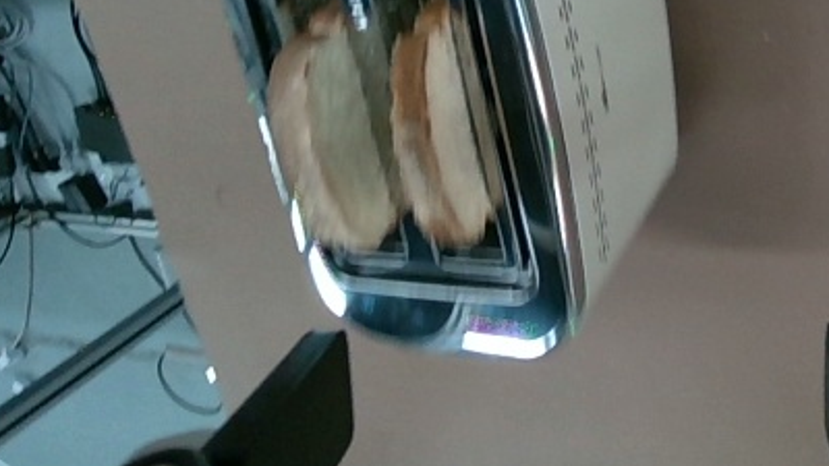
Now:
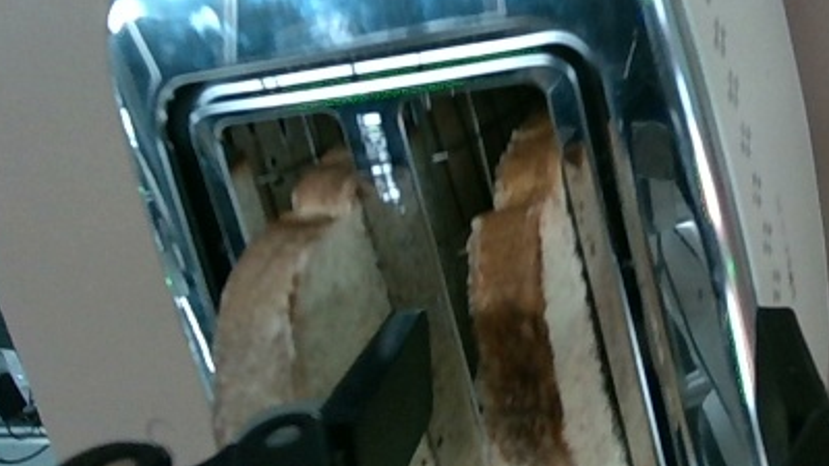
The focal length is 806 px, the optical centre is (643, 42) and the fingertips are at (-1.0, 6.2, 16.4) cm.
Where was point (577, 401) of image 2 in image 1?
[451, 138]
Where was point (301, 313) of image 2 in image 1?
[310, 81]
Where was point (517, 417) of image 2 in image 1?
[410, 134]
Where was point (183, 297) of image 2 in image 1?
[249, 70]
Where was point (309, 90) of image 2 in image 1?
out of view
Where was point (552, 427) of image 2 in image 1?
[426, 141]
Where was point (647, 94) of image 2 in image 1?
out of view
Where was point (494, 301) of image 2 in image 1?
[401, 77]
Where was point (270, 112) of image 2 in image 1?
out of view
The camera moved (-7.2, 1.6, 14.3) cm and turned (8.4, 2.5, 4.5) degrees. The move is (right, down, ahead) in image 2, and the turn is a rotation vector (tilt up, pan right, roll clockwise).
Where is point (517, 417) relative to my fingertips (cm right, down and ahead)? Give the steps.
Same point in image 1: (410, 134)
Lens distortion: small
With the camera's turn undone = (410, 134) rotated by (-8.4, -2.5, -4.5) degrees = (377, 279)
Parallax in x = 377 - 517 = -140 px
Pixels from centre = 377 - 643 = -266 px
Depth = (focal length * move right - pixels from centre * move ahead) / parallax = (806 * (-7.2) - (-266) * 14.3) / (-140) = (-5803.2 - (-3803.8)) / (-140) = -1999.4 / (-140) = 14.3 cm
Right of the camera = (x - centre x) * depth / focal length = (517 - 643) * 14.3 / 806 = -2.2 cm
Down from the camera = (y - centre y) * depth / focal length = (417 - 42) * 14.3 / 806 = 6.7 cm
From the fingertips = (right, down, depth) - fingertips = (-2.2, 6.7, 14.3) - (-1.0, 6.2, 16.4) = (-1.2, 0.5, -2.1) cm
Between the fingers? yes
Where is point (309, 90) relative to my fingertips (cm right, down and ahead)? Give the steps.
Same point in image 1: out of view, so can't triangulate
Depth ≈ 18.1 cm
Right of the camera = (x - centre x) * depth / focal length = (309 - 643) * 18.1 / 806 = -7.5 cm
Down from the camera = (y - centre y) * depth / focal length = (90 - 42) * 18.1 / 806 = 1.1 cm
From the fingertips = (right, down, depth) - fingertips = (-7.5, 1.1, 18.1) - (-1.0, 6.2, 16.4) = (-6.5, -5.1, 1.7) cm
Between the fingers? no
